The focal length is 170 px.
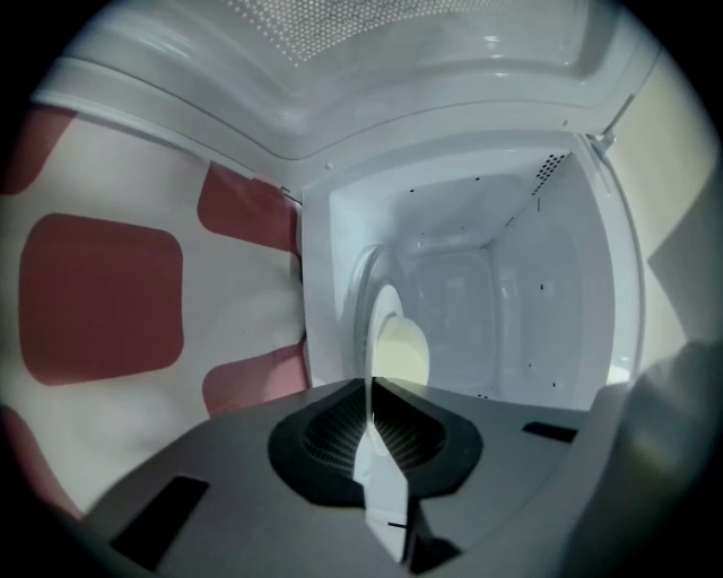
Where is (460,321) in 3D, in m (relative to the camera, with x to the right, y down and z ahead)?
(0.185, 0.054, 0.300)

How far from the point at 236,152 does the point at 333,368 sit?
150mm

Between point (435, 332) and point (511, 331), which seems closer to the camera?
point (511, 331)

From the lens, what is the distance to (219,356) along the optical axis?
0.078 metres

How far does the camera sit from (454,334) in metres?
0.304

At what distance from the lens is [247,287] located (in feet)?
0.331

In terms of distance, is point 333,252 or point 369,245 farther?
point 369,245

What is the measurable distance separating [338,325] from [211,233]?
0.325ft

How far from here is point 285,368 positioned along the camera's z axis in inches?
4.62

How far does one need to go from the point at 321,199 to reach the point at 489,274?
31.3 centimetres

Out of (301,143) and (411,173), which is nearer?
(301,143)

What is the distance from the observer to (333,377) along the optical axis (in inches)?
4.36

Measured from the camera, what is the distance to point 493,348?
269 millimetres

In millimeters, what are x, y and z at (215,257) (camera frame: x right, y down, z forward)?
(-88, -21, 82)

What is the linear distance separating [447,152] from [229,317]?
16.7 centimetres

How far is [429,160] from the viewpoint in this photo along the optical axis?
8.8cm

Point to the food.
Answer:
[399, 352]

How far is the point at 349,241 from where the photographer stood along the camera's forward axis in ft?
0.441
